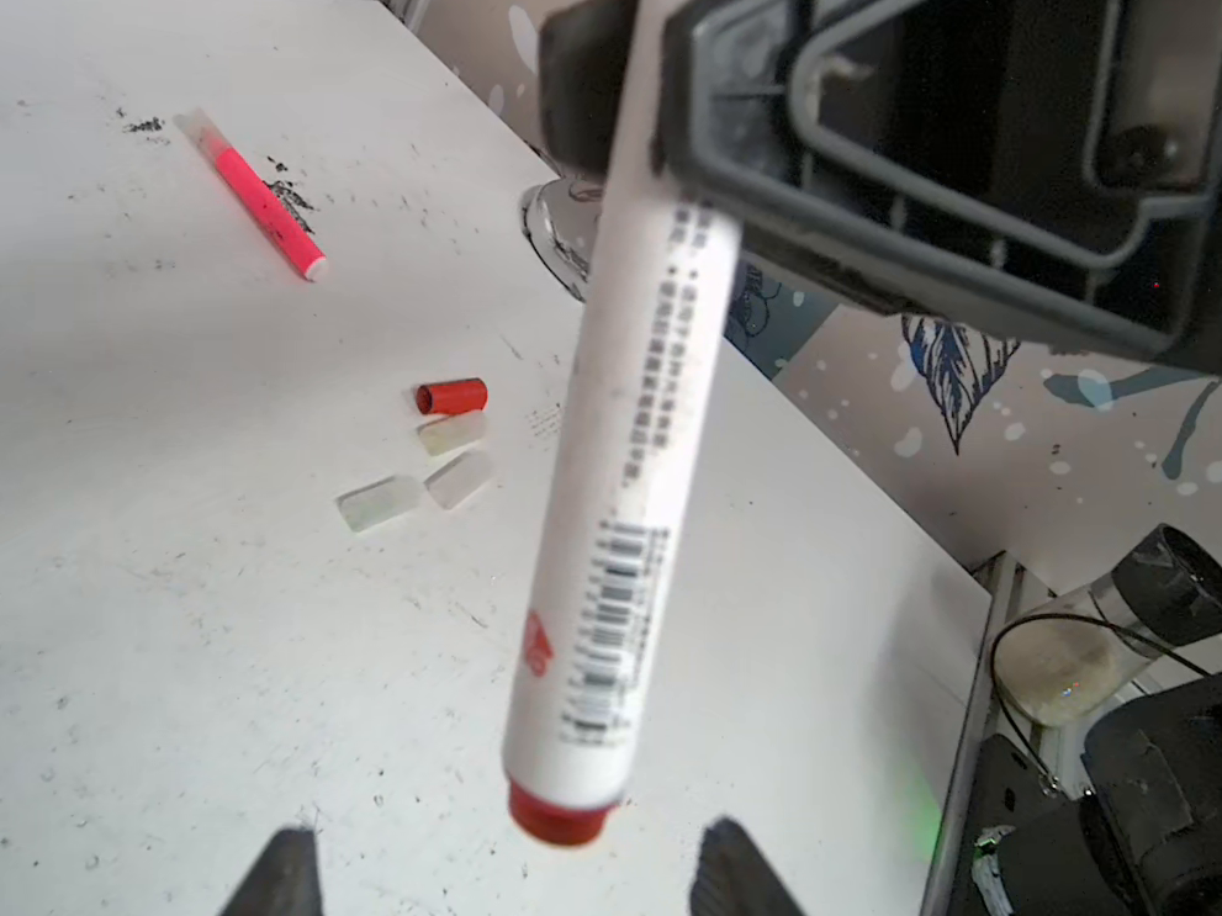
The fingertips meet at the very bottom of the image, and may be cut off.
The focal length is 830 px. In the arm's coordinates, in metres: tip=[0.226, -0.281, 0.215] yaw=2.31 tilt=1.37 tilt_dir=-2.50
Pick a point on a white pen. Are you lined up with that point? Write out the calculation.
White pen: at (630, 458)
Where the gripper would land if it went straight down: (496, 864)
Offset right in the picture ≈ -0.003 m
Offset up in the picture ≈ 0.025 m
Picture right, in the arm's axes = (cos(yaw), sin(yaw)) = (cos(2.31), sin(2.31)) = (-0.674, 0.739)
Picture up, in the arm's axes = (-sin(yaw), cos(yaw)) = (-0.739, -0.674)
Move = offset right × picture right + offset up × picture up = -0.003 × (-0.674, 0.739) + 0.025 × (-0.739, -0.674) = (-0.016, -0.019) m
New position = tip + move = (0.226, -0.281) + (-0.016, -0.019) = (0.210, -0.300) m
Length of the move = √((-0.016)² + (-0.019)²) = 0.025 m
Lined up (within 0.02 m)? 0.025 ≥ 0.02, so no
